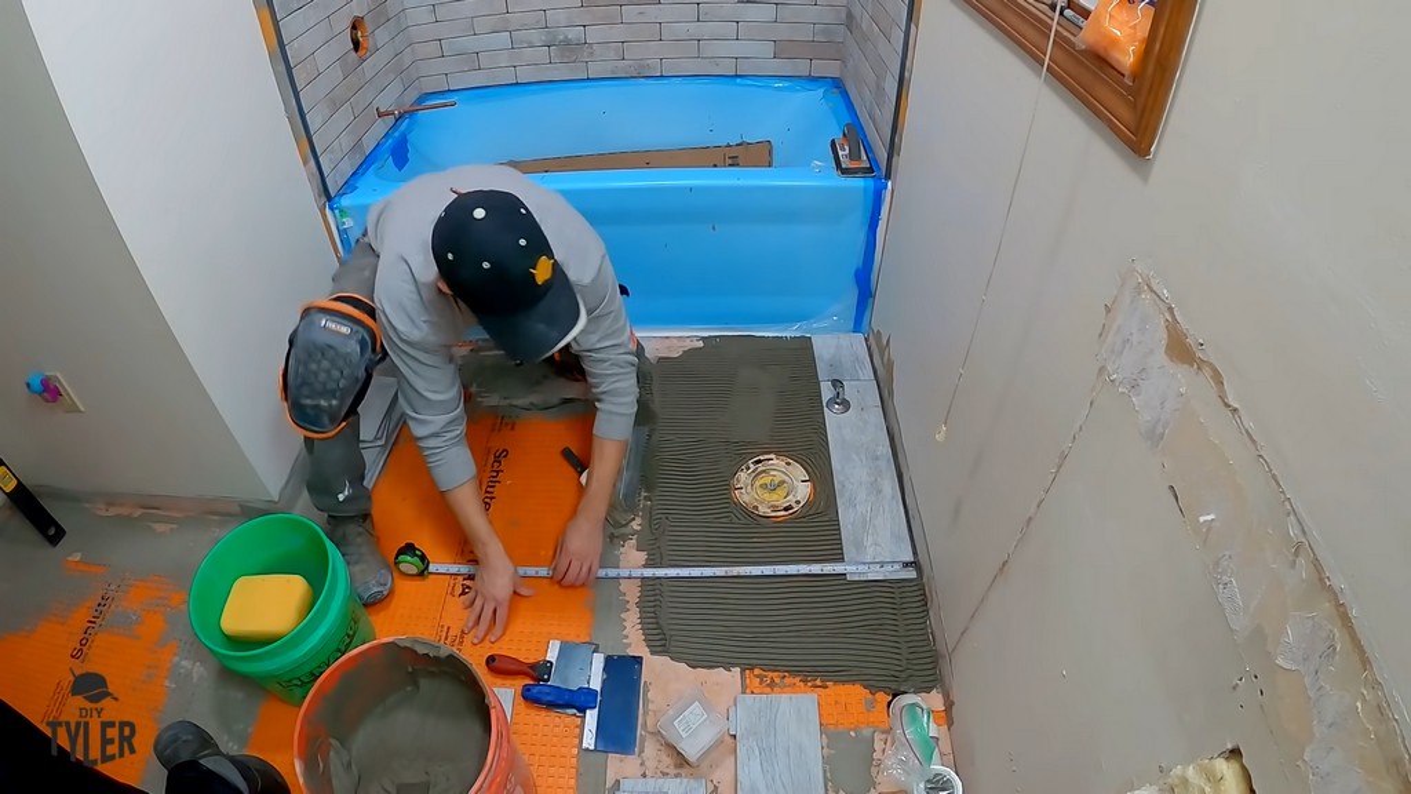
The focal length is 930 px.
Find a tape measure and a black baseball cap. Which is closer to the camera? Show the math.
Tape measure: pixel (423, 568), depth ≈ 195.1 cm
Black baseball cap: pixel (507, 273), depth ≈ 137.4 cm
Comparison: 137.4 < 195.1
Answer: black baseball cap
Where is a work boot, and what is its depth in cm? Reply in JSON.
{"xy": [210, 761], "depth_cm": 146.1}
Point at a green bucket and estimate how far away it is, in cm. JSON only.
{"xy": [310, 633], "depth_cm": 159.3}
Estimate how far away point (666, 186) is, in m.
2.274
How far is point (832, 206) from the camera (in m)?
2.301
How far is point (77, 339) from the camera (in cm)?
179.2
